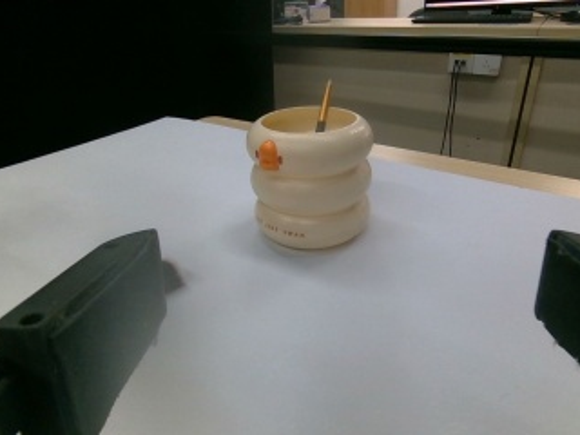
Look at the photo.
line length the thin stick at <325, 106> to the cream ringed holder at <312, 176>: 9 centimeters
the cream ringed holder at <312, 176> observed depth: 29 centimeters
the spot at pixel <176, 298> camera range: 29 centimeters
